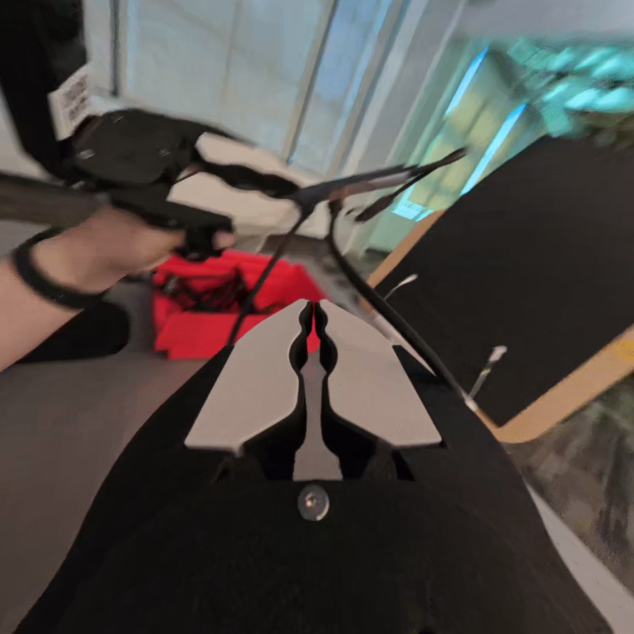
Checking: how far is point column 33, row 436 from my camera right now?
27 cm.
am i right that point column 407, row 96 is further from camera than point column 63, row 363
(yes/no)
Yes.
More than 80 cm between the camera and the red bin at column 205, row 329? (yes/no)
No.
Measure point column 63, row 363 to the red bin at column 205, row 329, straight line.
18 cm.
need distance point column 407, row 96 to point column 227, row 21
183 cm.
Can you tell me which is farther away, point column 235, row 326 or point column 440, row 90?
Point column 440, row 90.
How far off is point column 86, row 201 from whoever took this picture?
224 cm.
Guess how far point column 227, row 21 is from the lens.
207 cm.
